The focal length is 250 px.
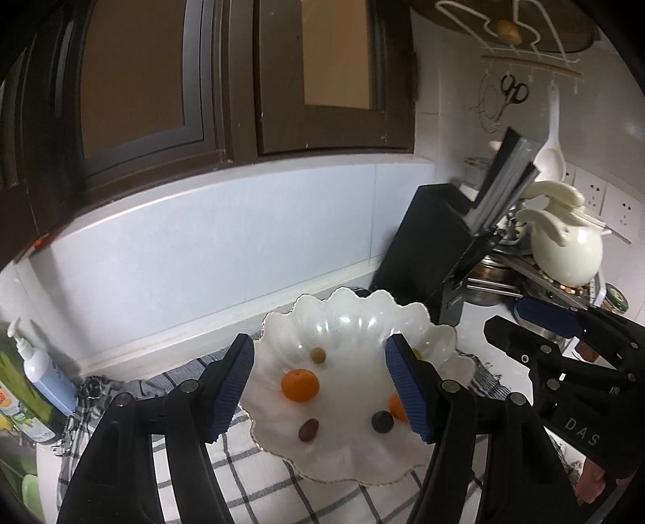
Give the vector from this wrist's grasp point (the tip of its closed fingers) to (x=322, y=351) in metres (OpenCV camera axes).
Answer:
(0.004, 0.074, 0.210)

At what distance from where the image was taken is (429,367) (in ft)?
0.29

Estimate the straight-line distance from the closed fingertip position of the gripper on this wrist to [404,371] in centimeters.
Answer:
5.3

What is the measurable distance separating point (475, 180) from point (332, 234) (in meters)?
0.29

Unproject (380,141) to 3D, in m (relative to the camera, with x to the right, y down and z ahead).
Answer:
(0.123, -0.269, 0.439)

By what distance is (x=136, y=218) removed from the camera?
9.10 inches

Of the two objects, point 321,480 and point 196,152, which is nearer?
point 321,480

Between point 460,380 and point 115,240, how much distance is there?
0.45 m

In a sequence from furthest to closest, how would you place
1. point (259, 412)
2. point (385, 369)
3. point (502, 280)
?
1. point (502, 280)
2. point (385, 369)
3. point (259, 412)

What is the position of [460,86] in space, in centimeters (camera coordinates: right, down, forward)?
(31.3, -41.8, 36.2)

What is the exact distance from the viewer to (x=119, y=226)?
222 mm

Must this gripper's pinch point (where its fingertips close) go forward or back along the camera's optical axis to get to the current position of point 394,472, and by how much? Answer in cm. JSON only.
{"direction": "forward", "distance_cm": 3.5}

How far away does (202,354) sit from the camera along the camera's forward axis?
0.35 m

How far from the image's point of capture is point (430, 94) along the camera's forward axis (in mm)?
388

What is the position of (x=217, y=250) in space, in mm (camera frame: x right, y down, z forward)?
(-137, -32, 313)

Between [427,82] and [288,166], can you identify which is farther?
[427,82]

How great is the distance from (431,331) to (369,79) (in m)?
0.48

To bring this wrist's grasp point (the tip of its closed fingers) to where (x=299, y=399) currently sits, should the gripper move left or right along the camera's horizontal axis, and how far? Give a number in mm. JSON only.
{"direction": "left", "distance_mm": 24}

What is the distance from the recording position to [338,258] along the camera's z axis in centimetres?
43.7

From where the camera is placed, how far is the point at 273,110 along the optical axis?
1.021 feet

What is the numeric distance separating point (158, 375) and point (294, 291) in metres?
0.27

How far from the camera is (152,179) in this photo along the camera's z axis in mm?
301

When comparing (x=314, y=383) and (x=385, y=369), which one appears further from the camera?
(x=385, y=369)

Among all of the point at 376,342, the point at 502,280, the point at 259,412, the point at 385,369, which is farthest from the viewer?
the point at 502,280

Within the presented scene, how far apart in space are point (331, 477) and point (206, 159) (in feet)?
1.48

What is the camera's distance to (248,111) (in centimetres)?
29.7

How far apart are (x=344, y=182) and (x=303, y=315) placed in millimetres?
212
